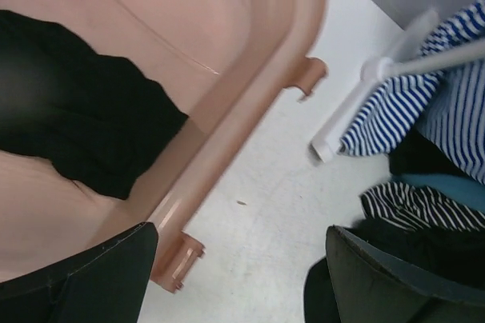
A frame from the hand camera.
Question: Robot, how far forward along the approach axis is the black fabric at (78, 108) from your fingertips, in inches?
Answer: about 4.7 in

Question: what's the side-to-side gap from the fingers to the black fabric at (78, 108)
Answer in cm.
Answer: left 12.8 cm

